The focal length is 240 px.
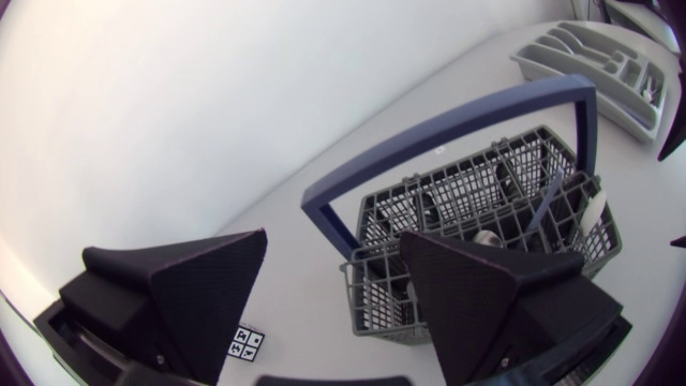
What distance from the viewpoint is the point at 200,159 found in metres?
0.607

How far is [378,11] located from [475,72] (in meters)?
0.288

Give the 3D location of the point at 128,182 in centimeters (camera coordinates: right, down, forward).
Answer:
(-66.2, 2.5, 58.0)

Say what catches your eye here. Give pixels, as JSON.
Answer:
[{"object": "grey basket", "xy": [483, 209]}, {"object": "drawer tray", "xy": [590, 59]}]

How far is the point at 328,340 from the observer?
11.01 inches

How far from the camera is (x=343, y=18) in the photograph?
50.6 centimetres

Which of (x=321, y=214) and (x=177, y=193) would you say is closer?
(x=321, y=214)

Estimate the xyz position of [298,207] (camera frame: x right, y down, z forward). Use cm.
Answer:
(-7.9, 7.4, 54.9)

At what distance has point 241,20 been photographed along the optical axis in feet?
1.508

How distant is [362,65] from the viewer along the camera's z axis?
22.73 inches

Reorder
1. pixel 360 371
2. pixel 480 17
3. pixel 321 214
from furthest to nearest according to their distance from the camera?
pixel 480 17, pixel 360 371, pixel 321 214

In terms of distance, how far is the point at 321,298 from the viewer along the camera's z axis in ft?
1.115

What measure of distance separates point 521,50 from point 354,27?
1.320 ft

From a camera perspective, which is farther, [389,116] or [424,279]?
[389,116]

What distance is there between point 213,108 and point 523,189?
2.076ft

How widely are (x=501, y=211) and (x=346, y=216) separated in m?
0.307

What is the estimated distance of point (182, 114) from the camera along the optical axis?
0.535 metres

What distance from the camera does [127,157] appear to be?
54.2 cm
